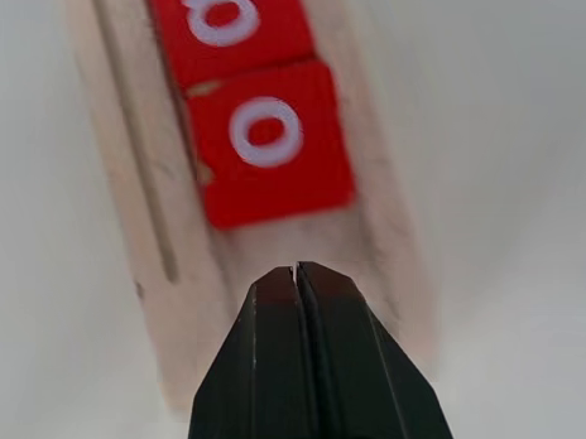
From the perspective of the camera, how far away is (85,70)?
11.3 cm

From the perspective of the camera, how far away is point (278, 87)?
0.109 m

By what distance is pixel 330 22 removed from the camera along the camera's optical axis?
0.117 m

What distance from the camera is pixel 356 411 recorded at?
0.058 metres

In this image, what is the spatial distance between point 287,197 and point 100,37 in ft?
0.187

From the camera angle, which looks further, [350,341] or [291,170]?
[291,170]

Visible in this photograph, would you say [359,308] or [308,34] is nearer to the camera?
[359,308]

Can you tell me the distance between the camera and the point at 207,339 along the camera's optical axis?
4.21 inches

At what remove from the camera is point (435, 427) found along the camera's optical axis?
0.061 meters

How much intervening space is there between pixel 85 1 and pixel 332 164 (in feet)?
0.226

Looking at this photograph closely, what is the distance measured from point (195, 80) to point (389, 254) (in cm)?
5.8

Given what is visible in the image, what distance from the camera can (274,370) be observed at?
63mm

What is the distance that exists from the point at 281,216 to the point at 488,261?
5.6cm

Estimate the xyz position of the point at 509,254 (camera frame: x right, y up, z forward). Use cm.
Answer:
(5.5, -0.9, 12.9)

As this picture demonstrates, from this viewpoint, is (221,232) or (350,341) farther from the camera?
(221,232)

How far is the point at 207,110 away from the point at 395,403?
0.244 feet

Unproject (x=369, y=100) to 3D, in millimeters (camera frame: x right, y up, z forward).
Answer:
(18, 28, 118)

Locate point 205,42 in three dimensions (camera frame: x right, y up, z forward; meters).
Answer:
(-0.020, 0.039, 0.111)

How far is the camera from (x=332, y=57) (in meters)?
0.117

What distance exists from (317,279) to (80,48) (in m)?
0.079

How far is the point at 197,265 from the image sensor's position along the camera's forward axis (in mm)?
111
